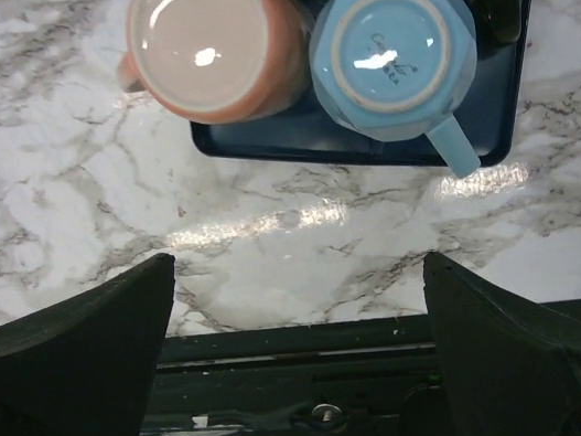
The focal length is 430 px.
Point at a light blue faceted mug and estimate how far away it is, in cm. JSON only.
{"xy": [394, 39], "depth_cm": 17.1}
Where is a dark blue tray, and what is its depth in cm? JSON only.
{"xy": [301, 135], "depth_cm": 30.0}
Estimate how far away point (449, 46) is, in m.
0.168
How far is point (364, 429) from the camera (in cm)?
35.6
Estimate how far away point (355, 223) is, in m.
0.314
